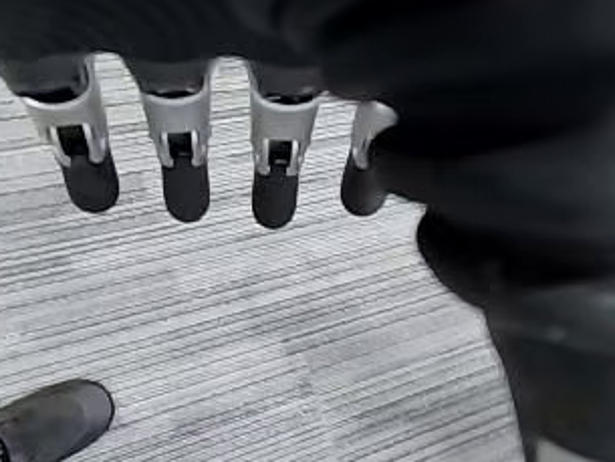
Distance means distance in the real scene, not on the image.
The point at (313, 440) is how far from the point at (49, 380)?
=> Approx. 11.4 inches.
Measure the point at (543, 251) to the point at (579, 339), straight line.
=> Approx. 0.4 inches.
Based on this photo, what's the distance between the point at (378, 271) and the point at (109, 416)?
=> Approx. 14.1 inches.
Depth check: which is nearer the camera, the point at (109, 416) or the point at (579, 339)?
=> The point at (579, 339).
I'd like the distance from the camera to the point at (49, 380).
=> Approx. 23.4 inches.
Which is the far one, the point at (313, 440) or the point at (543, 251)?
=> The point at (313, 440).
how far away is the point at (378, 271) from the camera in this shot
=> Approx. 30.4 inches.
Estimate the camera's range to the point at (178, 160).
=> Approx. 6.9 inches.
